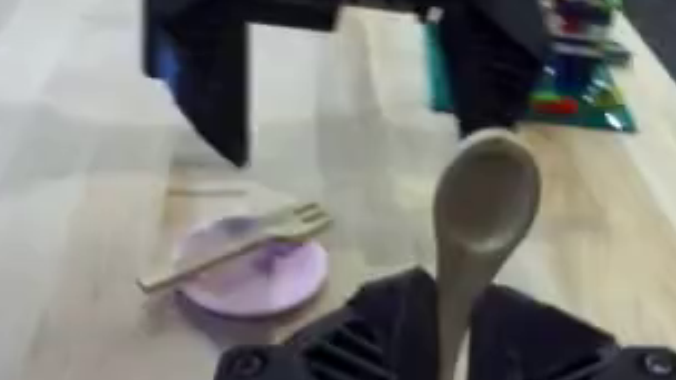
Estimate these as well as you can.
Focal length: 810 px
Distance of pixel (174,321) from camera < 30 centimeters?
no
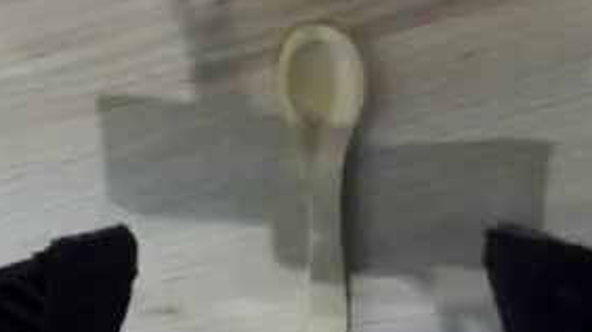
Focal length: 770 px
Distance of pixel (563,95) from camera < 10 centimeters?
no
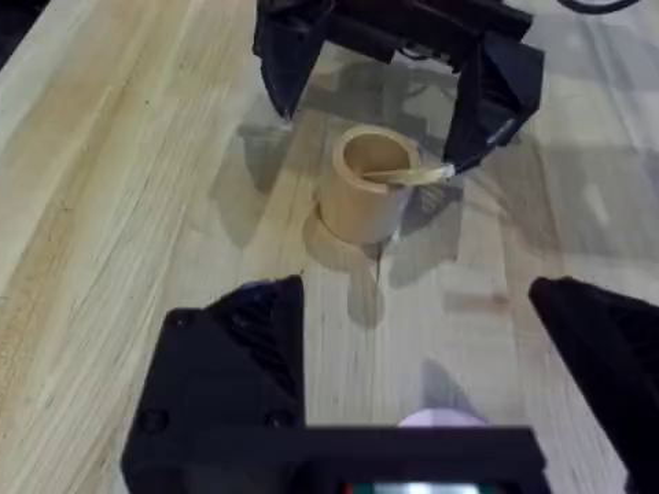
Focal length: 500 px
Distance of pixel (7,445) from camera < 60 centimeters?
yes
